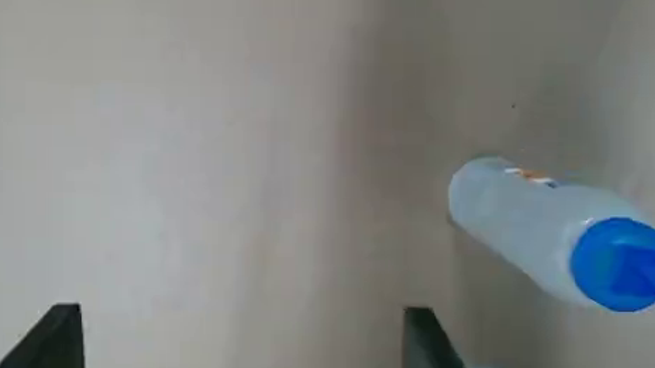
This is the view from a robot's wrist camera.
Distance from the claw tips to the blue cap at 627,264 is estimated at 31.1 centimeters.
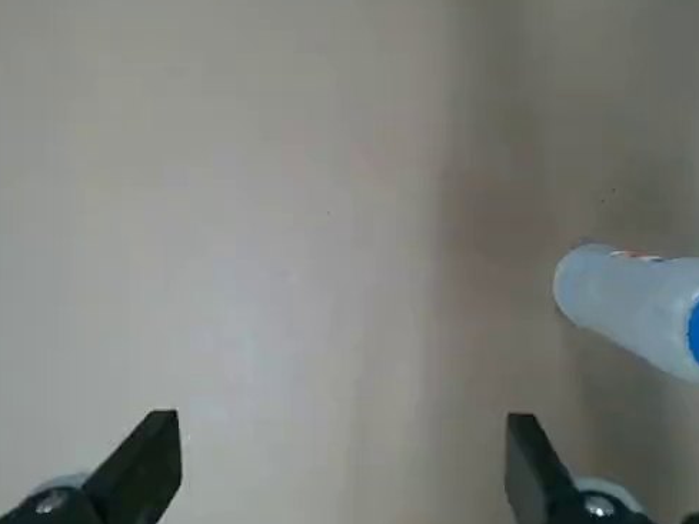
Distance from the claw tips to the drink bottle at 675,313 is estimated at 30.6 centimeters.
